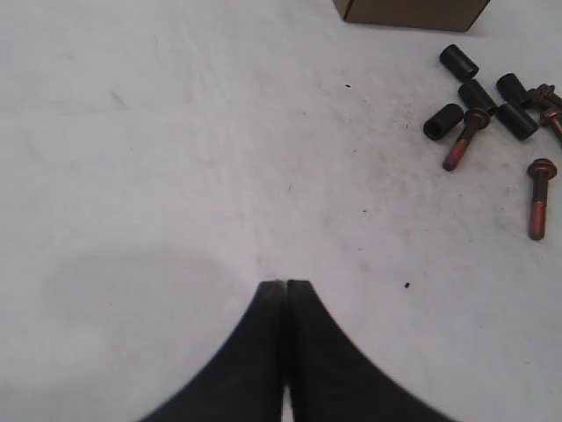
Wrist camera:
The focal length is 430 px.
the surface at (198, 280) camera distance: 221 mm
which nearer the surface at (121, 229) or the surface at (358, 25): The surface at (121, 229)
distance camera to the surface at (537, 151): 371 mm
farther of the surface at (357, 51) and the surface at (255, 273): The surface at (357, 51)
the surface at (406, 153)–the surface at (198, 280) distance: 184 mm
sensor-to-surface at (406, 153) distance: 323 mm
spatial distance the surface at (121, 229) to the surface at (255, 273): 73 mm
